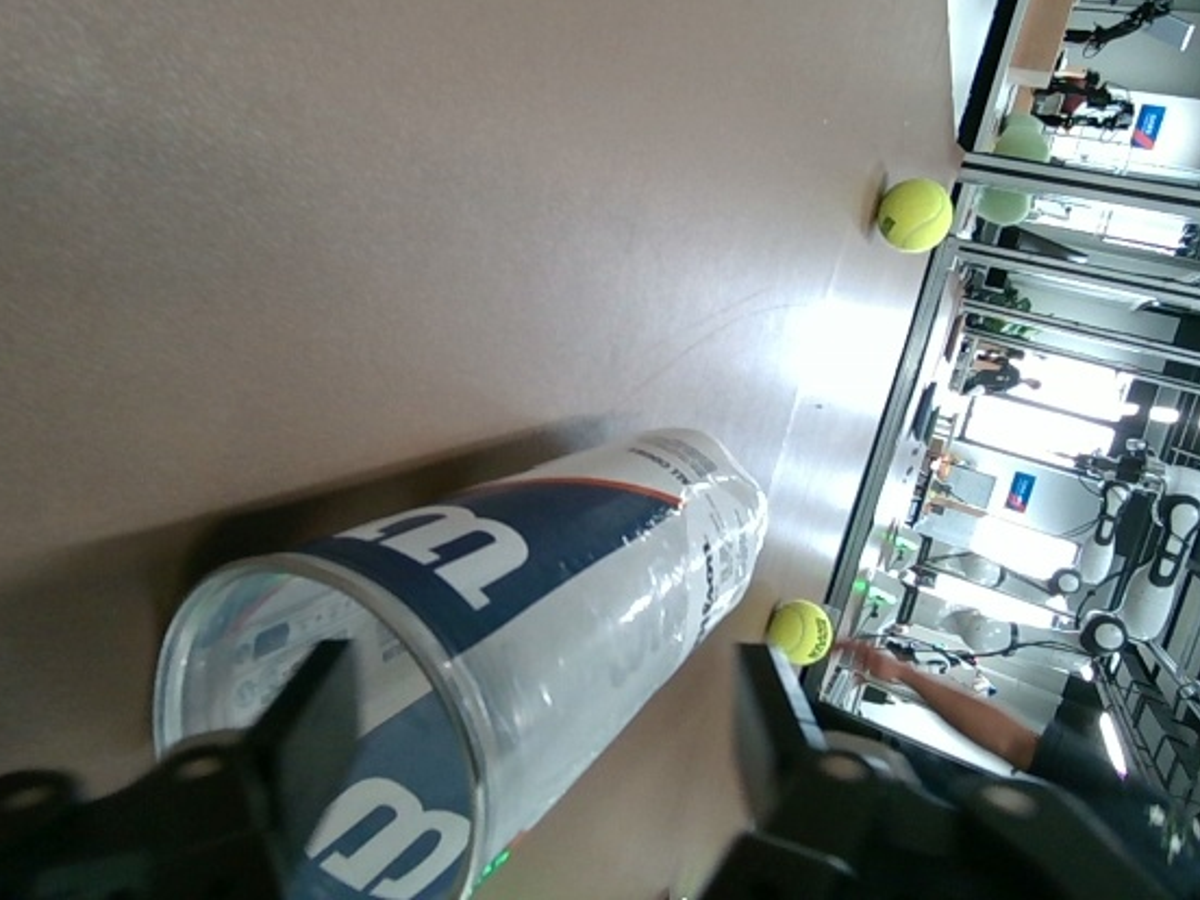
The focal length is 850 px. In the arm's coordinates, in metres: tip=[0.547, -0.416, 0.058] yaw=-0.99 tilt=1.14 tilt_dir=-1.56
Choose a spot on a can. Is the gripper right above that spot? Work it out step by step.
Can: pixel (546, 594)
Spot straight below the gripper: (545, 706)
Gap right in the picture ~ 0.018 m
Gap up in the picture ~ 0.009 m
Picture right, in the arm's axes = (cos(yaw), sin(yaw)) = (cos(-0.99), sin(-0.99)) = (0.549, -0.836)
Picture up, in the arm's axes = (-sin(yaw), cos(yaw)) = (0.836, 0.549)
Move = gap right * picture right + gap up * picture up = 0.018 * (0.549, -0.836) + 0.009 * (0.836, 0.549) = (0.017, -0.010) m
Target = tip + move = (0.547, -0.416) + (0.017, -0.010) = (0.564, -0.426) m
Length of the move = sqrt(0.017**2 + (-0.010)**2) = 0.01972 m
Lined up (within 0.02 m)? 0.01972 < 0.02, so yes
